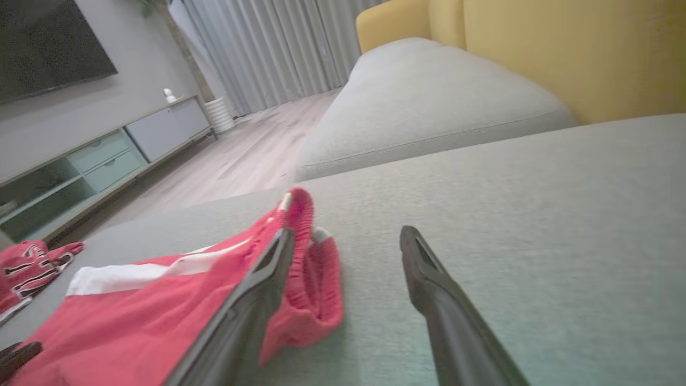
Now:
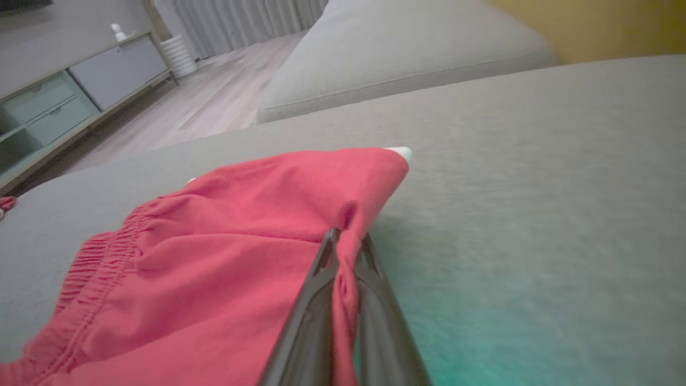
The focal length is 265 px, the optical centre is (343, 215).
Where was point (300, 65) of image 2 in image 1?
[334, 127]
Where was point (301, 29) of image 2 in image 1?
[328, 89]
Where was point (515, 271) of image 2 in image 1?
[546, 322]
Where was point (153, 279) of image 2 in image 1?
hidden
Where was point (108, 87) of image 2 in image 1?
[157, 141]
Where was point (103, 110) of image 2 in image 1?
[150, 162]
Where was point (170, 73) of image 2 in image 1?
[211, 129]
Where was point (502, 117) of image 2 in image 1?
[524, 181]
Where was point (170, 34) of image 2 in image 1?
[213, 96]
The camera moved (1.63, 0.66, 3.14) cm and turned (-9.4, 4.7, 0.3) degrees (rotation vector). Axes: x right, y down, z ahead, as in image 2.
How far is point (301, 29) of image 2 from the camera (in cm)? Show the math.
Match in image 1: (328, 89)
Lens distortion: small
With the camera's turn undone = (328, 89) rotated by (9.4, -4.7, -0.3) degrees = (302, 29)
Parallax in x = 302 − 301 = 1 px, too small to triangulate
Depth by eye ≈ 306.6 cm
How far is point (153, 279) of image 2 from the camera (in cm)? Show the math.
Match in image 1: hidden, so can't triangulate
Depth by eye ≈ 13.0 cm
